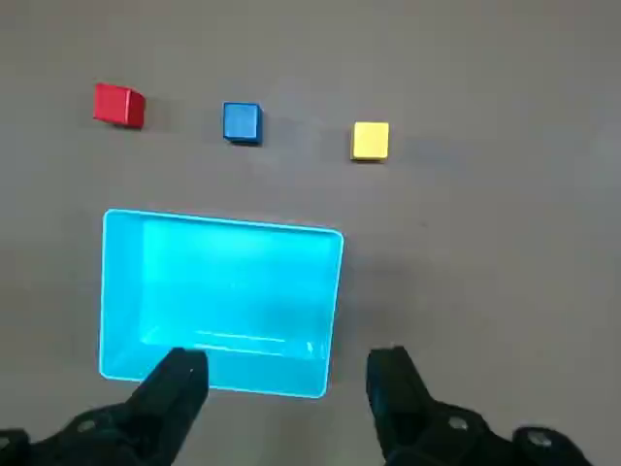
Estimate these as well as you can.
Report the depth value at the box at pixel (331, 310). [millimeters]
529
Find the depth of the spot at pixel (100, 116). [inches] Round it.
21
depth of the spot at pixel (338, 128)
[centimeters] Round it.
58
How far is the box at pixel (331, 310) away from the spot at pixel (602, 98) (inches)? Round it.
21
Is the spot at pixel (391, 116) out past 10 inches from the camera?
Yep
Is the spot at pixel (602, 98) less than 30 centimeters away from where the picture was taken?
Nope
